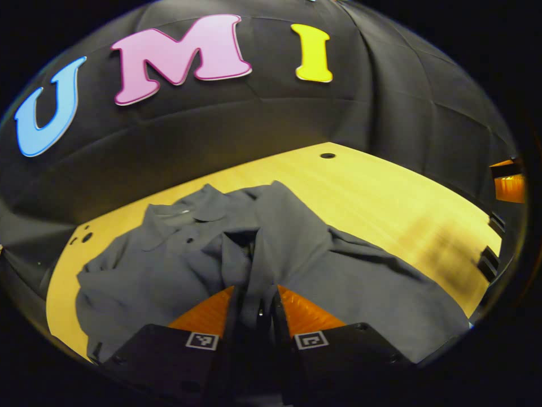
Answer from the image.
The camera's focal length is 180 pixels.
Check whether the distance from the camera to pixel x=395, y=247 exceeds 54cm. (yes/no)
No
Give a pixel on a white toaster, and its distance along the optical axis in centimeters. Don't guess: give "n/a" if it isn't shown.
n/a
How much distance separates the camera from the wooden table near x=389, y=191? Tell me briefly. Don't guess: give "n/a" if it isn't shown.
It's roughly 33.4cm from the lens.
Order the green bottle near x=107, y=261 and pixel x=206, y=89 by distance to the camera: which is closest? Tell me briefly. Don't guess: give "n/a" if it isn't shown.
n/a
